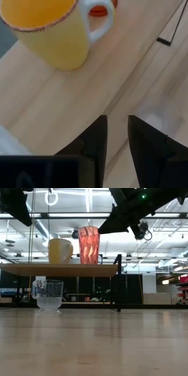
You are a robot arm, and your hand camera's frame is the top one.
Please estimate how far the orange mug at (49,26) lies ahead of the gripper tips along its pointing axis.
1) 0.6 centimetres
2) 6.7 centimetres
3) 3.1 centimetres
4) 1.4 centimetres
Answer: 2
Find the left/right offset of the orange mug at (49,26) relative to the tips of the gripper.
1) left: 6.0 centimetres
2) right: 6.0 centimetres
Answer: 1
How far vertically does the orange mug at (49,26) sit from the gripper's forward line, in the gripper's own frame?
1) down: 6.2 centimetres
2) up: 6.2 centimetres
Answer: 2
